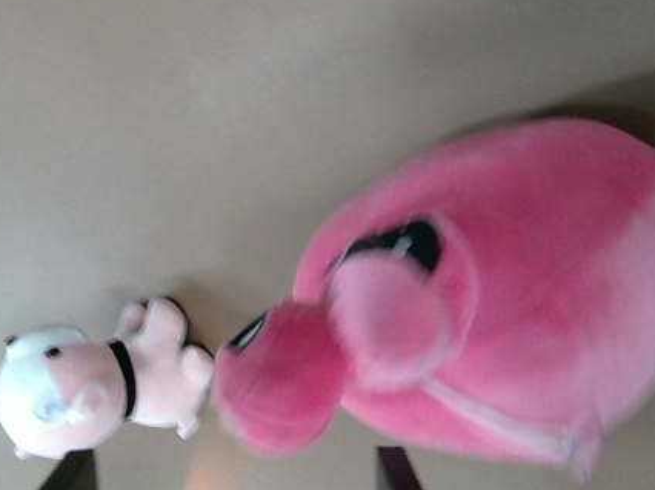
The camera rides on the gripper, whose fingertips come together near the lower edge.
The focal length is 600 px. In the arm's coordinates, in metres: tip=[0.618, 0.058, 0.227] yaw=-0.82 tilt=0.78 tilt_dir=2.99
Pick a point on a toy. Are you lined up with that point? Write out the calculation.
Toy: pixel (520, 294)
Spot straight below the gripper: (341, 359)
Gap right in the image ≈ 0.042 m
Gap up in the image ≈ 0.020 m
Image right, in the arm's axes = (cos(yaw), sin(yaw)) = (cos(-0.82), sin(-0.82)) = (0.682, -0.731)
Image up, in the arm's axes = (-sin(yaw), cos(yaw)) = (0.731, 0.682)
Move = gap right × image right + gap up × image up = 0.042 × (0.682, -0.731) + 0.020 × (0.731, 0.682) = (0.043, -0.017) m
Target = tip + move = (0.618, 0.058) + (0.043, -0.017) = (0.661, 0.041) m
Length of the move = √(0.043² + (-0.017)²) = 0.046 m
Lined up (within 0.02 m)? 0.046 ≥ 0.02, so no
